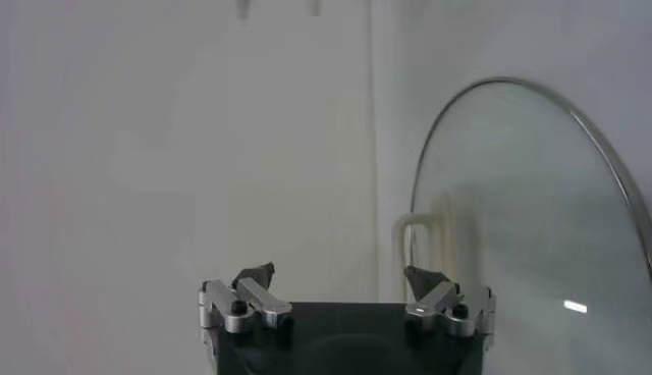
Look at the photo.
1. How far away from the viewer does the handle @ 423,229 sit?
roughly 38 cm
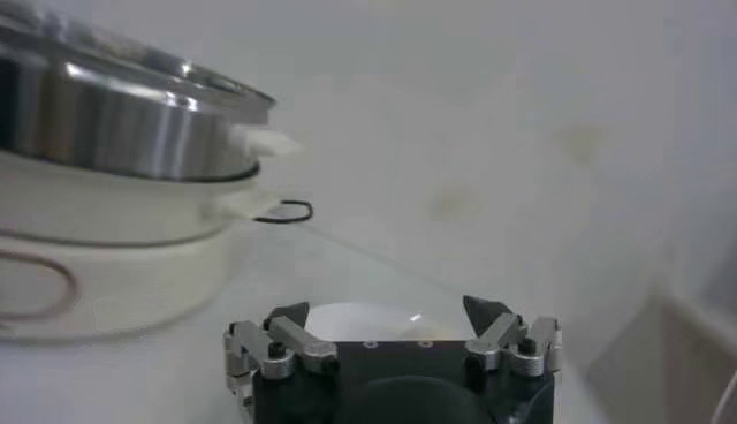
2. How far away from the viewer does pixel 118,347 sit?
roughly 31 cm
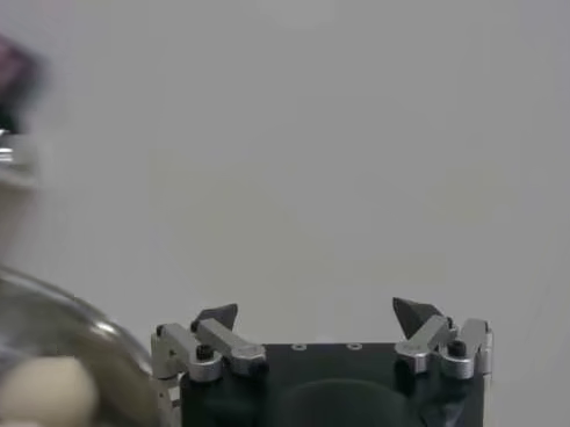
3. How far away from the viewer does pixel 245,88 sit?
roughly 77 cm
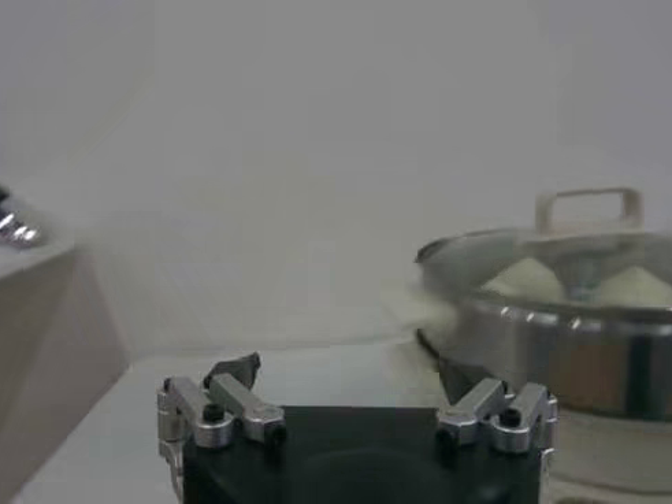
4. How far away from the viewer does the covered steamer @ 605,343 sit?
roughly 27 cm
